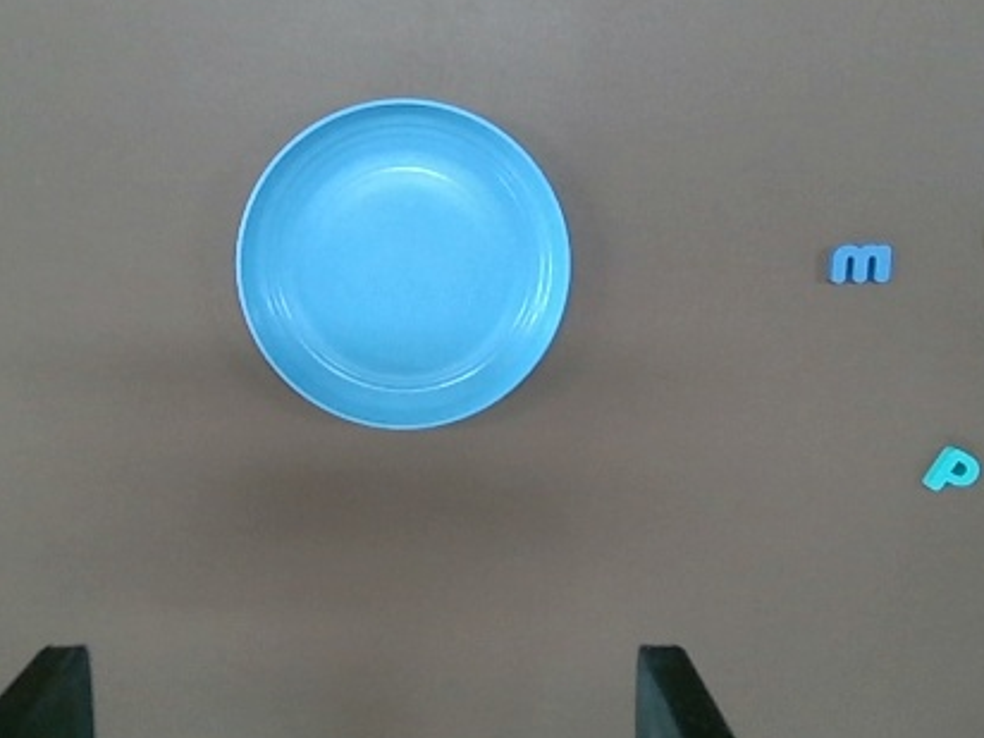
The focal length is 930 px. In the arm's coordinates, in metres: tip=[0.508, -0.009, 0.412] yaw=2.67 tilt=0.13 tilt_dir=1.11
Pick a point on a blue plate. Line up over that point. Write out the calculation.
Blue plate: at (404, 256)
Going straight down, the gripper lands at: (407, 272)
Error right in the image ≈ -0.001 m
Error up in the image ≈ 0.009 m
Image right, in the arm's axes = (cos(yaw), sin(yaw)) = (cos(2.67), sin(2.67)) = (-0.891, 0.454)
Image up, in the arm's axes = (-sin(yaw), cos(yaw)) = (-0.454, -0.891)
Move = error right · image right + error up · image up = -0.001 · (-0.891, 0.454) + 0.009 · (-0.454, -0.891) = (-0.003, -0.008) m
New position = tip + move = (0.508, -0.009) + (-0.003, -0.008) = (0.505, -0.017) m
Distance to move = √((-0.003)² + (-0.008)²) = 0.009 m
Lined up before moving (within 0.02 m)? 0.009 < 0.02, so yes
